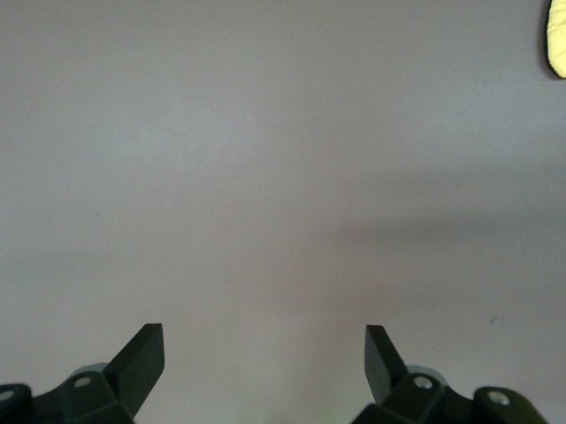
The distance from the camera to point 151,124 is 59 cm.
The distance from the camera to point 192,205 is 61 cm.
The distance from the camera to point 54,271 is 65 cm.
The distance from the camera to point 94,238 is 63 cm.
The distance from the camera to point 205,22 is 56 cm.
The distance from the camera to point 252,398 is 68 cm.
